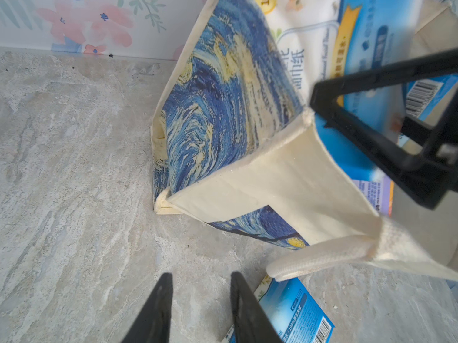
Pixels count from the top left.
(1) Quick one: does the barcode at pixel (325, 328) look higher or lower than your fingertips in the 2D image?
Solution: lower
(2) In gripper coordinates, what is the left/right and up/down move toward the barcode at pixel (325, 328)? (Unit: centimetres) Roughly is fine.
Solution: right: 17 cm / down: 23 cm
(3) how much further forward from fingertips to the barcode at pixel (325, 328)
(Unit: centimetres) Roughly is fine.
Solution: 9 cm
